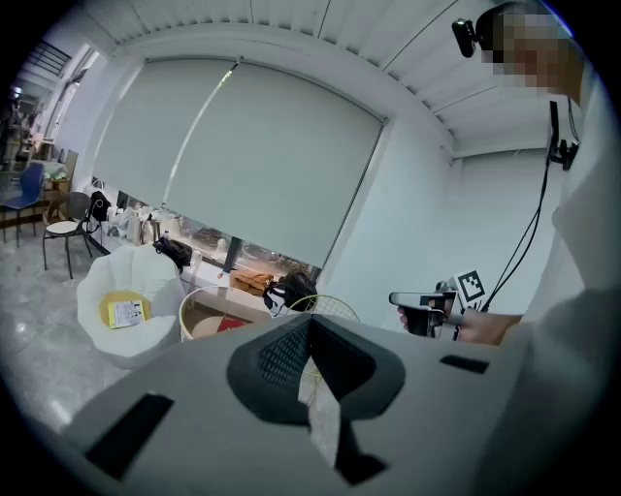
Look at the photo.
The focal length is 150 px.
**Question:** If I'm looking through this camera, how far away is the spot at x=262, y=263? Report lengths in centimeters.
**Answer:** Somewhere near 167.1 cm.

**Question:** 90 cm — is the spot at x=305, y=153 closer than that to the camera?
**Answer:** Nope.

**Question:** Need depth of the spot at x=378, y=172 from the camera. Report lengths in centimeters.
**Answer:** Roughly 112.3 cm.

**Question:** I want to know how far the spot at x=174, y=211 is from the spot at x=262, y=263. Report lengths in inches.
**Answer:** Estimated: 42.9 in.

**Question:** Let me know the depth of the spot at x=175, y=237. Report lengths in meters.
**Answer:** It's roughly 1.386 m from the lens.

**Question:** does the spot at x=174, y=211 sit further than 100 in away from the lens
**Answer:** Nope.

